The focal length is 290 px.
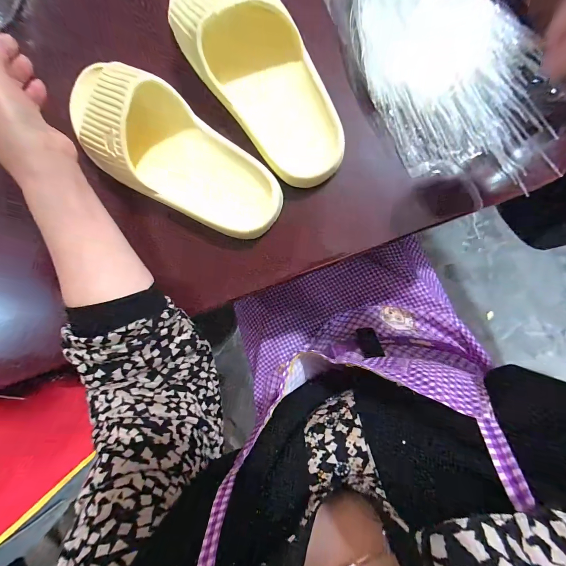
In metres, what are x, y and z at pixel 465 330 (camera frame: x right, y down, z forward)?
(0.276, 0.072, 0.446)

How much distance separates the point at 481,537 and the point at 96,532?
219 millimetres

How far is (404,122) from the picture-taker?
280mm

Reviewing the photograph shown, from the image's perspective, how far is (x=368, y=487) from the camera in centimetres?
18.8

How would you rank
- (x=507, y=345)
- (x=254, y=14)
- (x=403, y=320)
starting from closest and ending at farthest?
(x=254, y=14) < (x=403, y=320) < (x=507, y=345)

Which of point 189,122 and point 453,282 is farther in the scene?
point 453,282

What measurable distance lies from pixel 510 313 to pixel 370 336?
0.879m

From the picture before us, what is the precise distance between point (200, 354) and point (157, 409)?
70 millimetres

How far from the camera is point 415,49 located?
27.6cm

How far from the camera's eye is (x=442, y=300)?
1.600 feet

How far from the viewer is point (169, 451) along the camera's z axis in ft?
0.771

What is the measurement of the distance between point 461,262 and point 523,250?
0.190 meters

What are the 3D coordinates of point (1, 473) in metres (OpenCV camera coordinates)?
(-0.350, 0.236, 0.365)

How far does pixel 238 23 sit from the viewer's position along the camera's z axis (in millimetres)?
248

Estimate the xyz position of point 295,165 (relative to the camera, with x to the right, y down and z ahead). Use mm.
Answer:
(12, -112, 281)

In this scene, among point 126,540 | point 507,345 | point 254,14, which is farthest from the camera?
point 507,345

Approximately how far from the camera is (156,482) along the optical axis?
0.713 ft

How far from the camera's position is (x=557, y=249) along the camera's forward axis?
1016mm

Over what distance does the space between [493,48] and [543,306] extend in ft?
3.523

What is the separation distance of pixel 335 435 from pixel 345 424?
1.1 centimetres

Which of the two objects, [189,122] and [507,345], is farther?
[507,345]

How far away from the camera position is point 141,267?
29.9cm

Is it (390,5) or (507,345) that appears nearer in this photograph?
(390,5)
